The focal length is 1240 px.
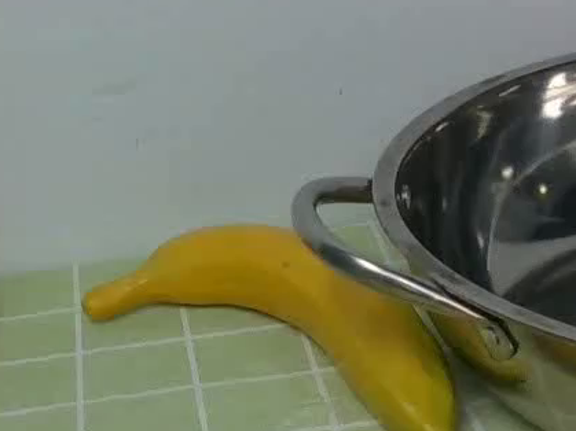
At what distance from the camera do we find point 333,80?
55.9 cm

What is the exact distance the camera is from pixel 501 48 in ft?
1.862

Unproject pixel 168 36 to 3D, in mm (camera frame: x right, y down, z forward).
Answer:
(-51, -77, 534)

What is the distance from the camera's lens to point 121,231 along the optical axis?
0.573m

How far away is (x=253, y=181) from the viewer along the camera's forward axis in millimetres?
574

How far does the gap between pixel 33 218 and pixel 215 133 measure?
0.091 m

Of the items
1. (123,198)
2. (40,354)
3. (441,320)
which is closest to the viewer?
(441,320)

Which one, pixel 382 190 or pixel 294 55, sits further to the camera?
pixel 294 55

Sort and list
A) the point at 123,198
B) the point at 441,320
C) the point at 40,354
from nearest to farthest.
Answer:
the point at 441,320, the point at 40,354, the point at 123,198

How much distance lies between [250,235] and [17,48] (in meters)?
0.128

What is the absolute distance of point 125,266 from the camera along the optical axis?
56.5 cm

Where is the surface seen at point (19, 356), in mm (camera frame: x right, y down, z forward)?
(-110, 58, 501)

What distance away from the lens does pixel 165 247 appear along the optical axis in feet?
1.744

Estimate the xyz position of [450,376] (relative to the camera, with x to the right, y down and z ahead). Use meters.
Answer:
(0.054, 0.055, 0.435)

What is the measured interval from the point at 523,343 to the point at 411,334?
0.205 feet

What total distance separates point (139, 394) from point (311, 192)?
0.102 metres

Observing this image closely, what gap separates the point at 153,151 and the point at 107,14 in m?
0.067

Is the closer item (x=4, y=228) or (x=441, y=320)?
(x=441, y=320)

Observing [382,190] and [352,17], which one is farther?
[352,17]

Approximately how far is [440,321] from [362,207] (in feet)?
0.279

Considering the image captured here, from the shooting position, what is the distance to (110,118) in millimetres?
546

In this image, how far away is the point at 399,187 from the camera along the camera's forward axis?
1.508 ft

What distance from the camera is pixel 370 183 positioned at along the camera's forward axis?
47.0cm
